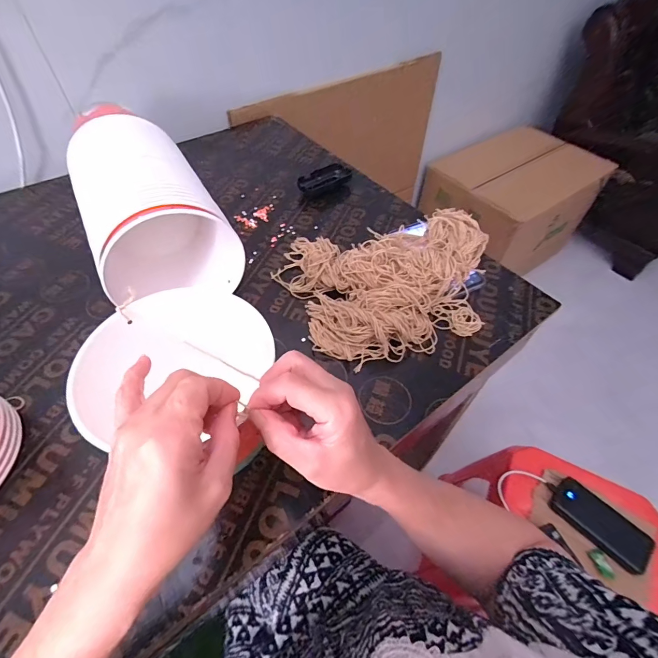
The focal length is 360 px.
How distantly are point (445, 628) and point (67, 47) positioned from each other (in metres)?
1.003

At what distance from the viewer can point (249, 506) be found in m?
0.357

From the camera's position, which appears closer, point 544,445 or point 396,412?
point 396,412

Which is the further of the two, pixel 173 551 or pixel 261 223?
pixel 261 223

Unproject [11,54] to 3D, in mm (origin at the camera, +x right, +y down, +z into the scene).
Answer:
(-530, -459, 594)

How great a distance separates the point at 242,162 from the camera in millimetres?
759

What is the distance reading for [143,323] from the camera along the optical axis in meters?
0.333

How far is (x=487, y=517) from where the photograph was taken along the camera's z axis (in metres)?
0.340

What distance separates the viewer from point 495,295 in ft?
1.774

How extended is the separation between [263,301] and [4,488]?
1.142ft

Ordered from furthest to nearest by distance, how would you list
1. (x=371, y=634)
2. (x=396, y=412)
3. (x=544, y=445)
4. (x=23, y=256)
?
1. (x=544, y=445)
2. (x=23, y=256)
3. (x=396, y=412)
4. (x=371, y=634)

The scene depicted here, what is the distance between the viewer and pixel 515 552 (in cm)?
32.0

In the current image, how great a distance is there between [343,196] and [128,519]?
638 mm

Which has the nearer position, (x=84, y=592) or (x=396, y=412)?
(x=84, y=592)

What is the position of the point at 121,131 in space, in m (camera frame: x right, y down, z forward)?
(-0.297, -0.283, 0.509)

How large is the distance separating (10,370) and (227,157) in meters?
0.565

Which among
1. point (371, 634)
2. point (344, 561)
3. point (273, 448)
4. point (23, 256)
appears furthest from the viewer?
point (23, 256)

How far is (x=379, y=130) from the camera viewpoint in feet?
5.148

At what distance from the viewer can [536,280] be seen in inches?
83.70

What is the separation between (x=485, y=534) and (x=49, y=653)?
12.62 inches

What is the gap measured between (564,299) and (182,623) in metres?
2.459

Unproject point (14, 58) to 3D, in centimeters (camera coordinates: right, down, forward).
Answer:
(-53.1, -45.6, 59.9)

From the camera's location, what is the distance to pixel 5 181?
0.838 m
